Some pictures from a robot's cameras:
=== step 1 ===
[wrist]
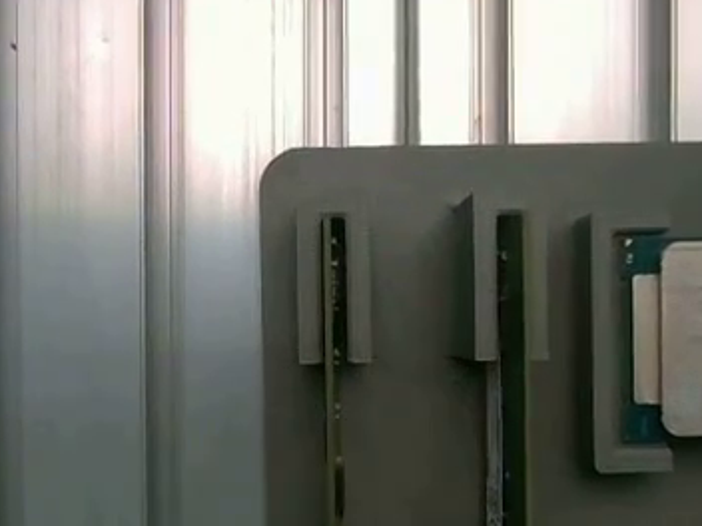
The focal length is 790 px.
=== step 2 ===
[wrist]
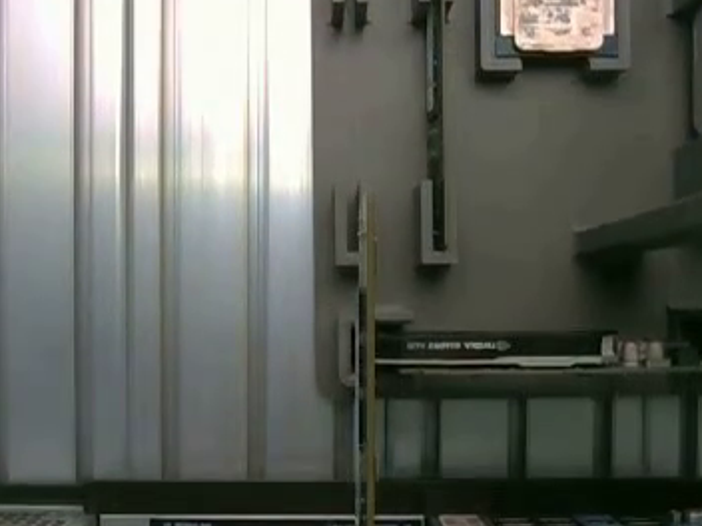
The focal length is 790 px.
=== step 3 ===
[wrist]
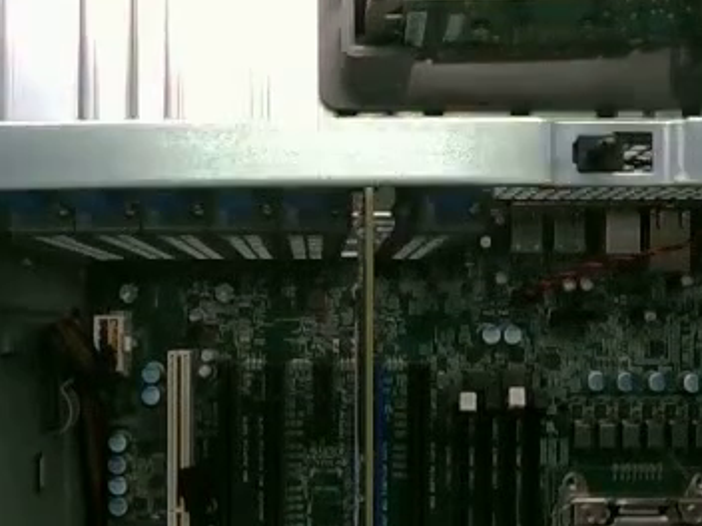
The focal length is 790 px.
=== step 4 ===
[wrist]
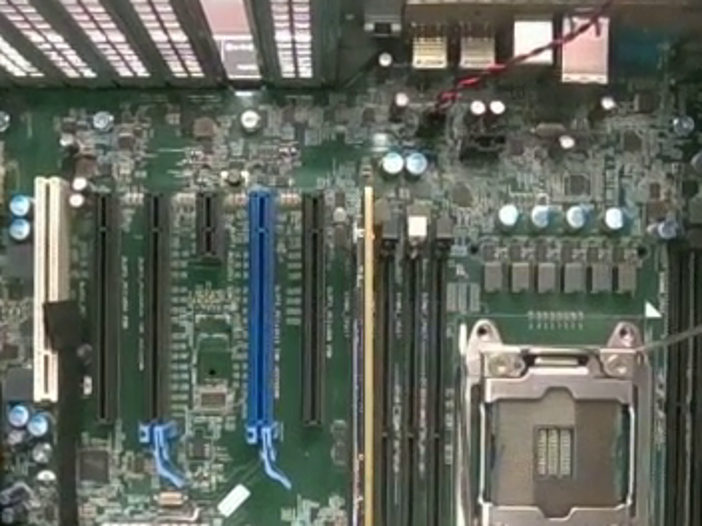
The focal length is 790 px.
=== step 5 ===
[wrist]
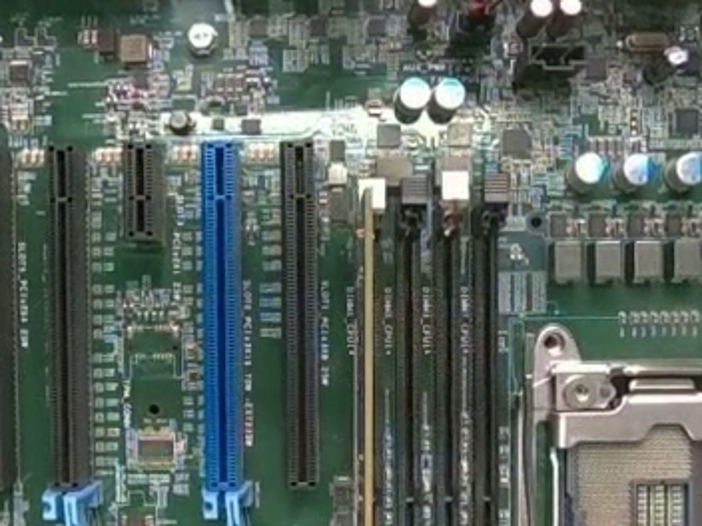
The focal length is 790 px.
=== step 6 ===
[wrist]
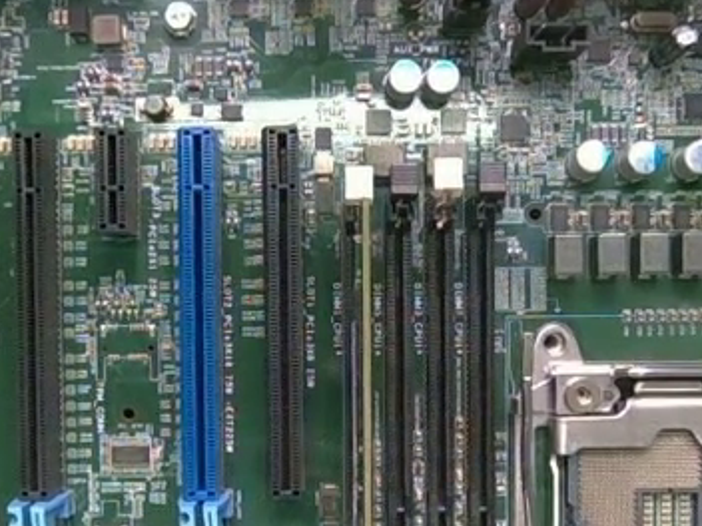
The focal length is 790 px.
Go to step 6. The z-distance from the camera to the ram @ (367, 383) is nineteen centimetres.
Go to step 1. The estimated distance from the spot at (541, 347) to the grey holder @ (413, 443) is four centimetres.
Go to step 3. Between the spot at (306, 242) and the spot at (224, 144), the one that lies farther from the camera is the spot at (306, 242).
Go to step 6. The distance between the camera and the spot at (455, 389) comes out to nineteen centimetres.
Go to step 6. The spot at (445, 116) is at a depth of twenty centimetres.
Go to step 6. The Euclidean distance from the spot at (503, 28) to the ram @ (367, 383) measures nine centimetres.
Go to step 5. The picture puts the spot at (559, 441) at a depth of twenty centimetres.
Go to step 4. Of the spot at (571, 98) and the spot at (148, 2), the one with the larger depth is the spot at (571, 98).
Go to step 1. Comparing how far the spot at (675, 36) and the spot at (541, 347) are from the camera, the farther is the spot at (675, 36).
